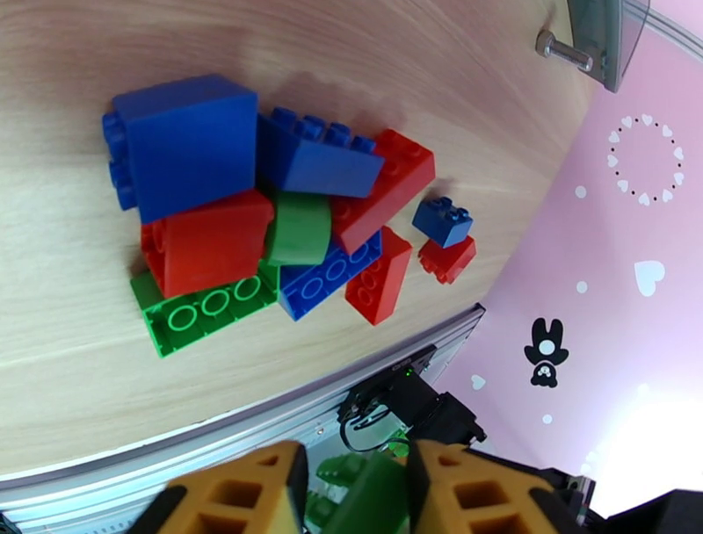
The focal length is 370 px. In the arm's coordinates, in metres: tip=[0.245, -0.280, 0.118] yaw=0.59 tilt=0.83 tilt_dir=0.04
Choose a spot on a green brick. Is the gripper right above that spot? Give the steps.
Green brick: at (179, 321)
Where the gripper would land: (214, 289)
Error right in the image ≈ -0.017 m
Error up in the image ≈ -0.019 m
Image right, in the arm's axes = (cos(yaw), sin(yaw)) = (cos(0.59), sin(0.59)) = (0.831, 0.556)
Image up, in the arm's axes = (-sin(yaw), cos(yaw)) = (-0.556, 0.831)
Move = error right × image right + error up × image up = -0.017 × (0.831, 0.556) + (-0.019) × (-0.556, 0.831) = (-0.004, -0.025) m
New position = tip + move = (0.245, -0.280) + (-0.004, -0.025) = (0.241, -0.305) m
Distance to move = √((-0.004)² + (-0.025)²) = 0.025 m
Lined up (within 0.02 m)? 0.025 ≥ 0.02, so no
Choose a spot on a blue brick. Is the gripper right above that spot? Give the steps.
Blue brick: at (181, 138)
Where the gripper would land: (214, 289)
Error right in the image ≈ 0.006 m (measured parallel to the ground, though from here the point appears left of the landing spot)
Error up in the image ≈ 0.059 m
Image right, in the arm's axes = (cos(yaw), sin(yaw)) = (cos(0.59), sin(0.59)) = (0.831, 0.556)
Image up, in the arm's axes = (-sin(yaw), cos(yaw)) = (-0.556, 0.831)
Move = error right × image right + error up × image up = 0.006 × (0.831, 0.556) + 0.059 × (-0.556, 0.831) = (-0.028, 0.052) m
New position = tip + move = (0.245, -0.280) + (-0.028, 0.052) = (0.217, -0.228) m
Distance to move = √((-0.028)² + 0.052²) = 0.059 m
Lined up (within 0.02 m)? 0.059 ≥ 0.02, so no
